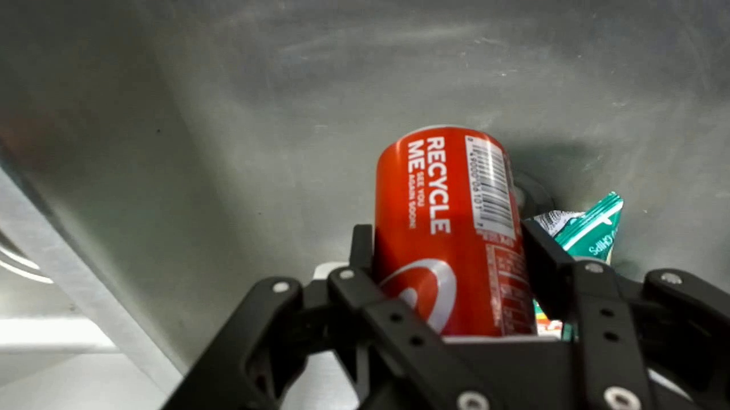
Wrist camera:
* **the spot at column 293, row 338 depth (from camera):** 11.4cm.
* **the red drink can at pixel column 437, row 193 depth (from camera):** 14.3cm.
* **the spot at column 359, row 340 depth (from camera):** 10.4cm.
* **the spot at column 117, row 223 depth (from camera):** 17.8cm.
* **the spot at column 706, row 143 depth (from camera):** 25.3cm.
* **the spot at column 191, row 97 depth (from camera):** 22.8cm.
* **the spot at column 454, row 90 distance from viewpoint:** 24.3cm.
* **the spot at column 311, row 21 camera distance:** 21.7cm.
